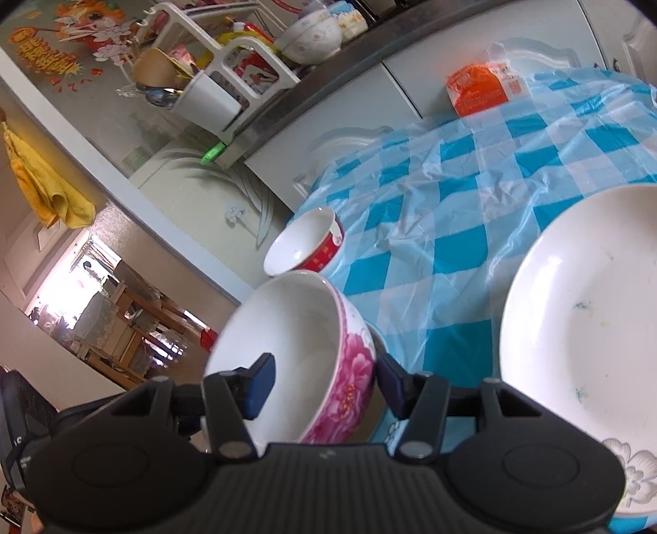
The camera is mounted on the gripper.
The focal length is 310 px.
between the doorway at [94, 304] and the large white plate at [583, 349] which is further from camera That would be the doorway.
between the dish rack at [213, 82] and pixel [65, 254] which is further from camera That would be pixel [65, 254].
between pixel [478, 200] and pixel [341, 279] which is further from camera That would be pixel [341, 279].
